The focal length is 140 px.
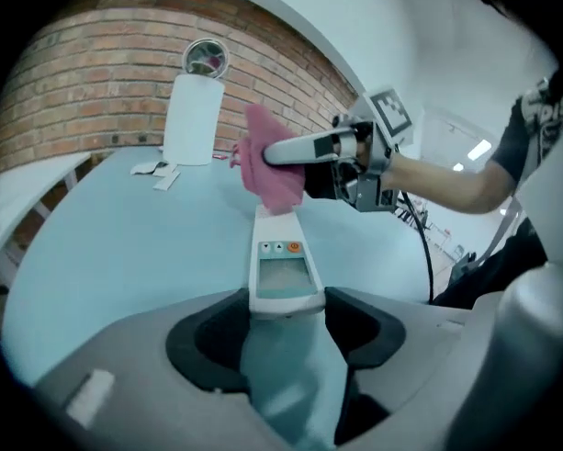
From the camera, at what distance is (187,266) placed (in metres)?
0.107

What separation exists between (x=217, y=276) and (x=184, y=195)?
154mm

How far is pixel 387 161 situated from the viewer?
0.387ft

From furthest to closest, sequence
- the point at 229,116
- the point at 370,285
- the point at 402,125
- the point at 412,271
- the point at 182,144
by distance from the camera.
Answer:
the point at 229,116 > the point at 182,144 > the point at 412,271 > the point at 370,285 > the point at 402,125

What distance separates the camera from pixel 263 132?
14.1 centimetres

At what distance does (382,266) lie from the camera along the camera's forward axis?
199mm

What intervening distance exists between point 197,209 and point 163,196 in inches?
2.53

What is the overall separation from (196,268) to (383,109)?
244 millimetres

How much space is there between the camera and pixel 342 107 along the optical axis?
73.3cm

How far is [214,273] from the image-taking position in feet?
0.371

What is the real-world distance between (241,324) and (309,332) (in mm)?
59

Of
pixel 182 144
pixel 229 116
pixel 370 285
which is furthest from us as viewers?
pixel 229 116

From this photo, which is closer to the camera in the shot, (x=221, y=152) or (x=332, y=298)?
(x=332, y=298)

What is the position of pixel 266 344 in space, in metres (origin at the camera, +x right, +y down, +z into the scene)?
(-0.011, 0.084, 0.081)

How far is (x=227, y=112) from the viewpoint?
0.449m

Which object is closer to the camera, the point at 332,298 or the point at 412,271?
the point at 332,298

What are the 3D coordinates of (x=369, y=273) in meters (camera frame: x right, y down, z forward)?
(0.129, 0.071, 0.177)

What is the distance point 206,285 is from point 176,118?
0.363m

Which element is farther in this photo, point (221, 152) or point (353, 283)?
point (221, 152)

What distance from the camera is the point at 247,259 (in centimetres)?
13.8

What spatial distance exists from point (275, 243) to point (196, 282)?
7.5 centimetres

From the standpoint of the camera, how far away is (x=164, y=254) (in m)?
0.106

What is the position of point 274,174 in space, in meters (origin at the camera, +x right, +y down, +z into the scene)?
(-0.009, -0.060, 0.155)
